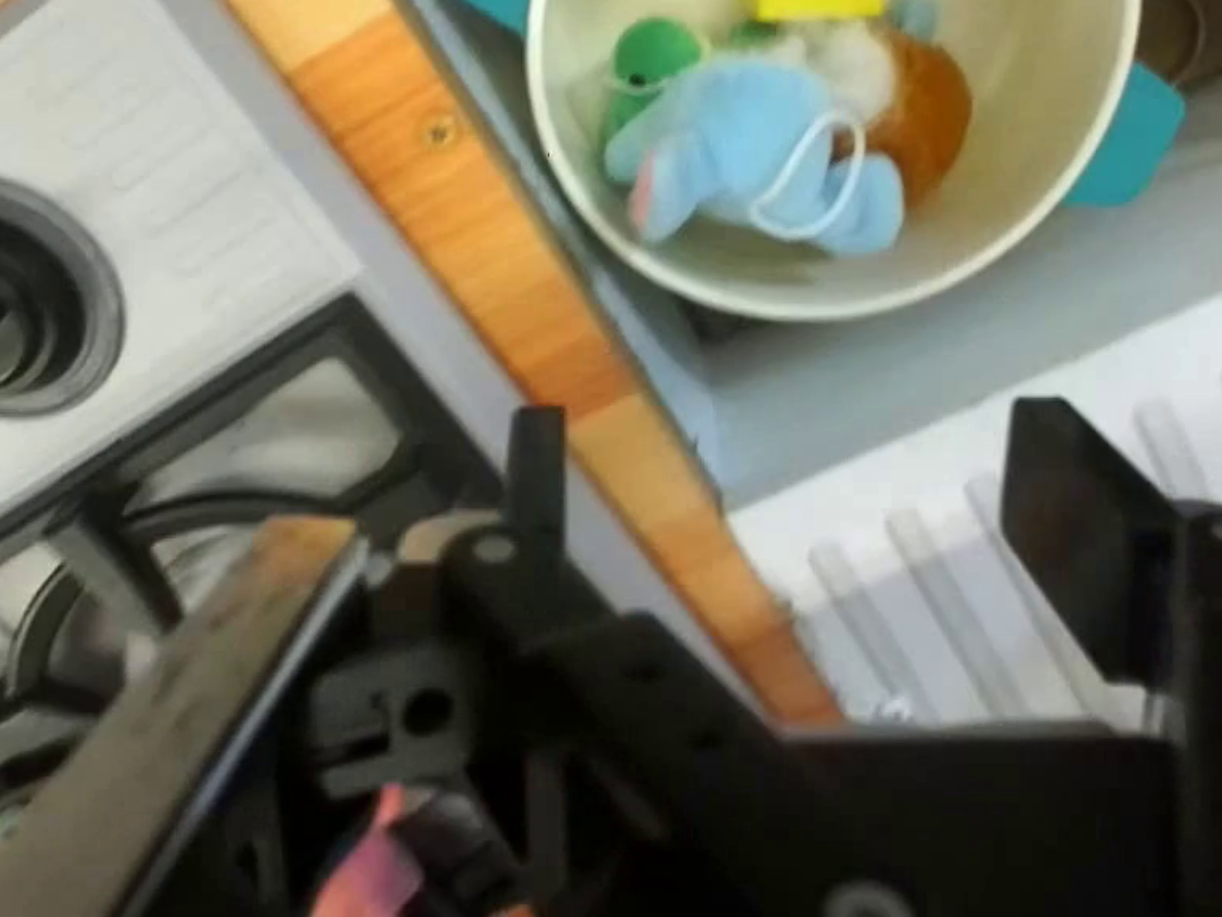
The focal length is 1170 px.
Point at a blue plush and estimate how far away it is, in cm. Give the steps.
Position in the image: (698, 155)
Edge pixels: (611, 141), (892, 162)
Apparent size = √((892 - 611)² + (162 - 141)²) = 282 px
Real size ≈ 6.0 cm
Depth = focal length · real size / apparent size = 1170 · 6.0 / 282 = 24.9 cm
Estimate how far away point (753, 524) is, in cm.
25.3
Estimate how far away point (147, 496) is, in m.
0.231
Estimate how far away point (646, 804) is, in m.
0.090
